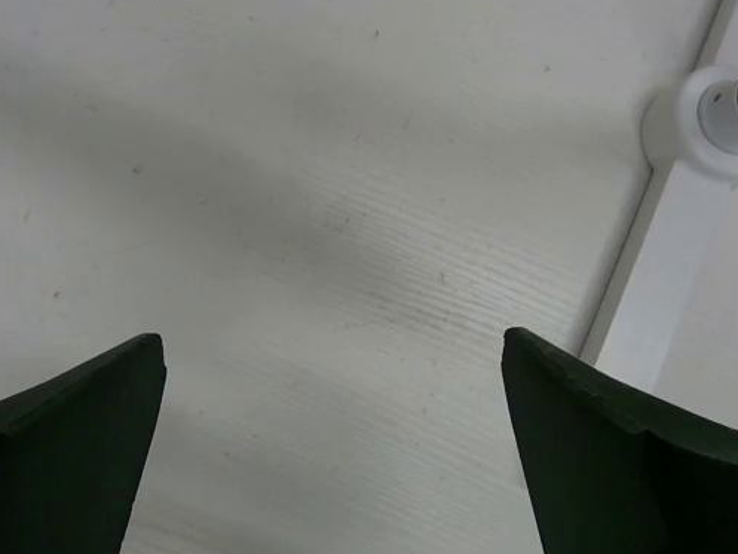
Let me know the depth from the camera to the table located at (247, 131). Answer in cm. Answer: ~26.4cm
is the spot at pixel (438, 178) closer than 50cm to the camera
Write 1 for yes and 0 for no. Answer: 1
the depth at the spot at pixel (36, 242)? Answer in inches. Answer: ~9.6in
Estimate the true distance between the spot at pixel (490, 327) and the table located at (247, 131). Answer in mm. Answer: ~143mm
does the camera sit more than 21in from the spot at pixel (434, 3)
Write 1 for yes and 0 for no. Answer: 0
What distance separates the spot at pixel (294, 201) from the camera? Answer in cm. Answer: ~26.4cm
